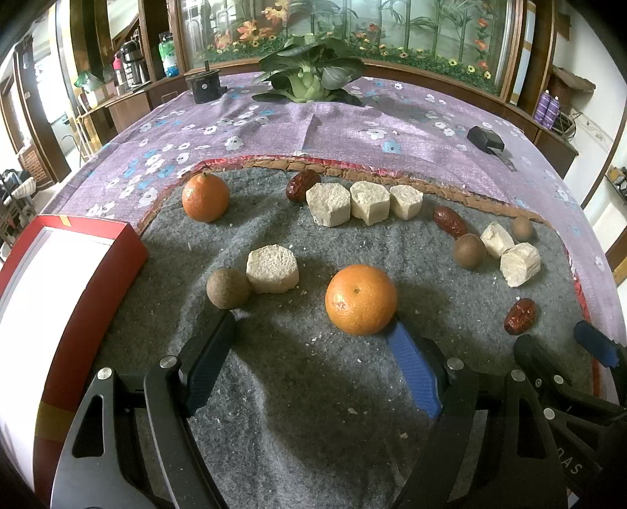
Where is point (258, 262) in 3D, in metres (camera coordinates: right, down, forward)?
(-0.027, 0.003, 0.125)

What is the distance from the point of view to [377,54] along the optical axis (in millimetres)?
847

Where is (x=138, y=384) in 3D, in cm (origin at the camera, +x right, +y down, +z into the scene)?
(-6.1, 4.6, 6.0)

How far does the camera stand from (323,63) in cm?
25.9

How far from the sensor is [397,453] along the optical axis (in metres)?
0.08

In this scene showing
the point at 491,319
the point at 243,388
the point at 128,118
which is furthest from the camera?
the point at 128,118

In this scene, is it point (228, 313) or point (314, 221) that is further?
point (314, 221)

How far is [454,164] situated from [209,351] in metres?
0.27

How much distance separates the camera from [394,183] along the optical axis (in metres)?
0.18

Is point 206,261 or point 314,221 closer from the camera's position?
point 206,261

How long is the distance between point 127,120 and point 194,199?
1650 mm

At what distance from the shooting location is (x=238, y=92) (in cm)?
38.8

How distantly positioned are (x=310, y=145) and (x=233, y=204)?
0.369ft

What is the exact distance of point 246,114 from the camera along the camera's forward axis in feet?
1.00

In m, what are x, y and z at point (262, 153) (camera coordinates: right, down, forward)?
(-0.048, -0.102, 0.224)

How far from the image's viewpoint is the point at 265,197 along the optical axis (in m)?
0.17

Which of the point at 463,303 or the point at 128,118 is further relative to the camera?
the point at 128,118

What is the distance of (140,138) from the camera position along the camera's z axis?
29.7 centimetres

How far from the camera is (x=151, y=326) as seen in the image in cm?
11.0

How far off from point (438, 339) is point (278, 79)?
15.86 inches

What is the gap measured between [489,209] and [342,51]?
28.8cm

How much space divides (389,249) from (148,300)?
15.4cm

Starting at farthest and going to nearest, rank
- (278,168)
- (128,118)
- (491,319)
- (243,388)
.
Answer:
(128,118) → (278,168) → (491,319) → (243,388)
